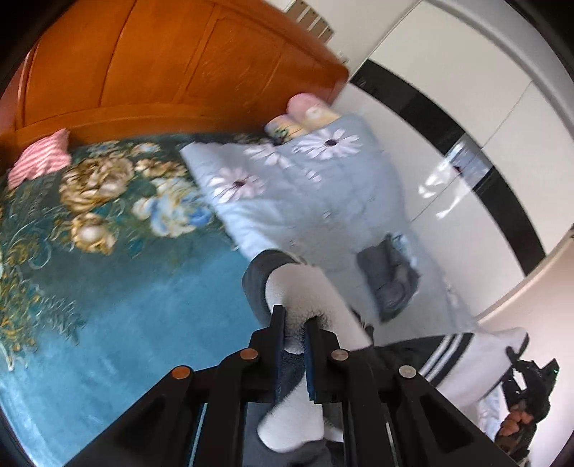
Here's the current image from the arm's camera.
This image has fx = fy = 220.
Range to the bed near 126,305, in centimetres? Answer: 27.3 centimetres
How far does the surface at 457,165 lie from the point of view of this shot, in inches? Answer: 41.9 inches
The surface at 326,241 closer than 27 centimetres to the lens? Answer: No
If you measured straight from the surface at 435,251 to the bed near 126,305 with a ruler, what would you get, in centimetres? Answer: 167.2 centimetres
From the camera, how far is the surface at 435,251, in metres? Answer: 1.322 metres
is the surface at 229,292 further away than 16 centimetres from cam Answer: Yes
